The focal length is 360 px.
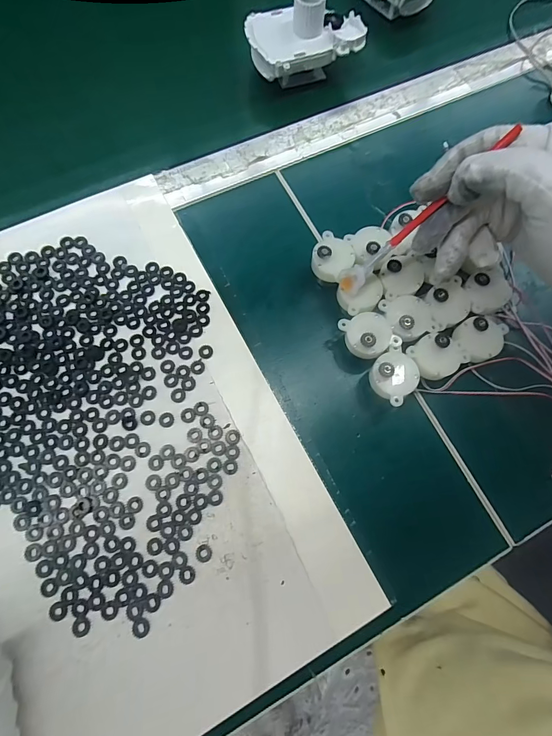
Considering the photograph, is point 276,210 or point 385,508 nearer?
point 385,508

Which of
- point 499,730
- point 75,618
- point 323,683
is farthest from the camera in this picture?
point 323,683

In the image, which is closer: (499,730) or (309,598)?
(499,730)

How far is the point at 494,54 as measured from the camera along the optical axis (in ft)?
1.22

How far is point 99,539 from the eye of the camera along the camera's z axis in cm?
23.2

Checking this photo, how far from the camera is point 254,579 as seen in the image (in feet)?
0.75

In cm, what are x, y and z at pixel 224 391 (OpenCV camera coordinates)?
(-3.8, 1.8, 26.5)

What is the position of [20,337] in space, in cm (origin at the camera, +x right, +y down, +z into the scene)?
(-19.1, -2.2, 26.8)

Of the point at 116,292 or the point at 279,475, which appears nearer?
the point at 279,475

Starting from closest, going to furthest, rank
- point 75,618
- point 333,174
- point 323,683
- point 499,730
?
point 499,730, point 75,618, point 323,683, point 333,174

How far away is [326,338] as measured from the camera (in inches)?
10.96

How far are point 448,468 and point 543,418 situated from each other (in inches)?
3.26

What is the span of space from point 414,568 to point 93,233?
34.8 cm

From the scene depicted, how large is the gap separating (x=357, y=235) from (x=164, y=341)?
6.69 inches

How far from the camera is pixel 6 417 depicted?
0.25m

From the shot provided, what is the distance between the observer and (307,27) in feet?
1.05

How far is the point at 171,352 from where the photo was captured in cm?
27.1

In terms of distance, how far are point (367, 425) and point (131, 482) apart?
0.563 ft

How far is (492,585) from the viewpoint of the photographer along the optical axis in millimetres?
341

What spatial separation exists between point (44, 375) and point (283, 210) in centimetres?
23.1

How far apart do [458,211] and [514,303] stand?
0.12 m

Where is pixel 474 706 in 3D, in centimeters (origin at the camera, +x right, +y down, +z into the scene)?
(10.3, 17.6, 18.0)

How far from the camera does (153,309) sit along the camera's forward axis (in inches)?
11.02
